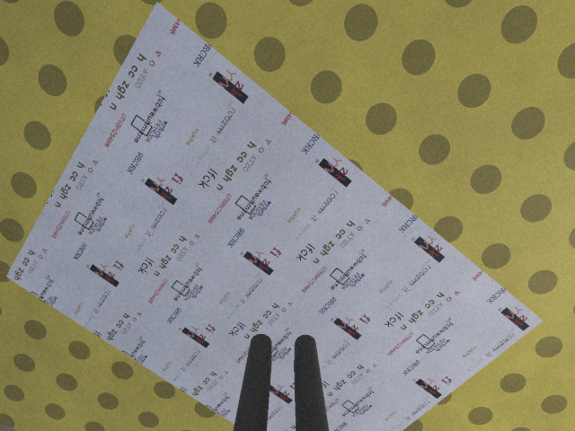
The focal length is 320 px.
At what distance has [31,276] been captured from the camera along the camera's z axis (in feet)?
0.736

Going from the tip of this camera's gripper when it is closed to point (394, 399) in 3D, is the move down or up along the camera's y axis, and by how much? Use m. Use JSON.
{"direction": "down", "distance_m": 0.084}

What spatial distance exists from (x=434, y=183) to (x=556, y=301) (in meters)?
0.112

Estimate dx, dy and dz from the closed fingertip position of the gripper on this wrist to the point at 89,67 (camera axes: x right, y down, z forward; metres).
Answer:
(-0.110, -0.133, 0.067)

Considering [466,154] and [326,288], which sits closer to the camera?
[466,154]

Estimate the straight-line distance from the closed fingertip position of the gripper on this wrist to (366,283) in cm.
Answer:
10.7

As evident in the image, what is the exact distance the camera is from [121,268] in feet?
0.713

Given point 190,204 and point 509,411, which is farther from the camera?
point 509,411

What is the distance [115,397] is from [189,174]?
0.192 meters

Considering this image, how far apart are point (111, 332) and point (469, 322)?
9.79 inches

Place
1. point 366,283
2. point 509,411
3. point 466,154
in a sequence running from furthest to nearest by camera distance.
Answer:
point 509,411 → point 366,283 → point 466,154

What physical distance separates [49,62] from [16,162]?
66 millimetres

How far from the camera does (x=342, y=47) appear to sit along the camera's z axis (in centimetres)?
16.9

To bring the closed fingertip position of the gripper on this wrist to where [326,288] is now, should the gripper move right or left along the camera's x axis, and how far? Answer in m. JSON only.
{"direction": "right", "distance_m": 0.027}

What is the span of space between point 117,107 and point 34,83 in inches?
1.95

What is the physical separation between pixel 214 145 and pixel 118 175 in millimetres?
64

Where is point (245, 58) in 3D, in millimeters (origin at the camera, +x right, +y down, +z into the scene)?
(-23, -85, 174)

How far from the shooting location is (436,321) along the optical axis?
8.37 inches

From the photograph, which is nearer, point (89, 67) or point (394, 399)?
point (89, 67)

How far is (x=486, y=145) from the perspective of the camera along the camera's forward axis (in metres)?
0.178

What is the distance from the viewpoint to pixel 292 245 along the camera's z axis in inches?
8.02

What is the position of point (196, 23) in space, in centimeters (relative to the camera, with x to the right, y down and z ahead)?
(-4.8, -10.2, 17.1)

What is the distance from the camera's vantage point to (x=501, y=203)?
187 millimetres

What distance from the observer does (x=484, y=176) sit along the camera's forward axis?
183 millimetres

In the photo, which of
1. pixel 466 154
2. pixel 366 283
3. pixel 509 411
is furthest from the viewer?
pixel 509 411

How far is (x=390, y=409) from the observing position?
236 mm

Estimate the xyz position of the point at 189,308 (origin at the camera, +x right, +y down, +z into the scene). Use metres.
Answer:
(-0.068, 0.064, 0.223)
